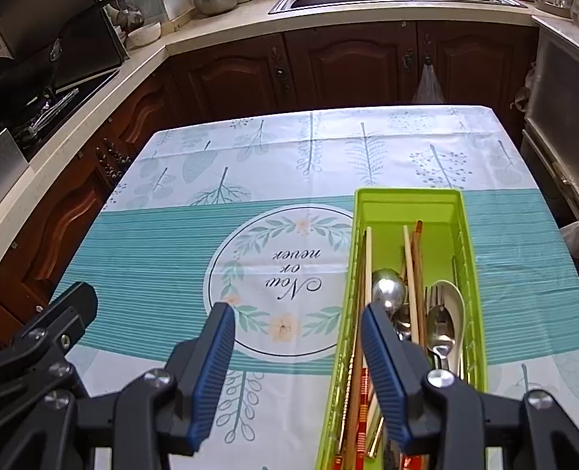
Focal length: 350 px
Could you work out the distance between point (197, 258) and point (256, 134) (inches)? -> The segment joining point (197, 258) and point (256, 134) has a length of 10.8 in.
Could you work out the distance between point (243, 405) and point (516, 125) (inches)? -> The segment joining point (243, 405) and point (516, 125) has a length of 44.0 in.
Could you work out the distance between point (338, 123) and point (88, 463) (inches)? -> The segment joining point (338, 123) and point (88, 463) has a length of 22.7 in.
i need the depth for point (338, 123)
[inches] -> Seen from the camera, point (338, 123) lies at a depth of 22.4 in.
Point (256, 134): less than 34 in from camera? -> Yes.
